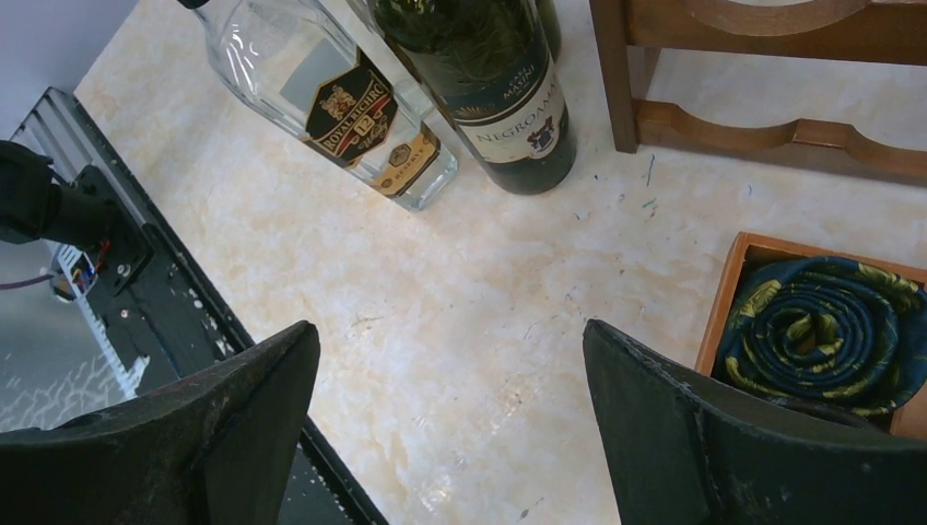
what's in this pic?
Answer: A wrist camera view past two black gripper fingers, showing bottles, a dark wooden rack and a rolled patterned cloth in a wooden box on a pale mottled surface.
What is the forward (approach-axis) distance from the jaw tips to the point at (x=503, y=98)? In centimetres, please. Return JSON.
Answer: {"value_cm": 15.3}
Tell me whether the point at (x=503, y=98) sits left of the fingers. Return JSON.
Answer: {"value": false}
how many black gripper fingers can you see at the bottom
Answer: Two
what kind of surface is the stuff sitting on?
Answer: It's a cream and beige mottled surface that looks like stone, with a few small marks on it.
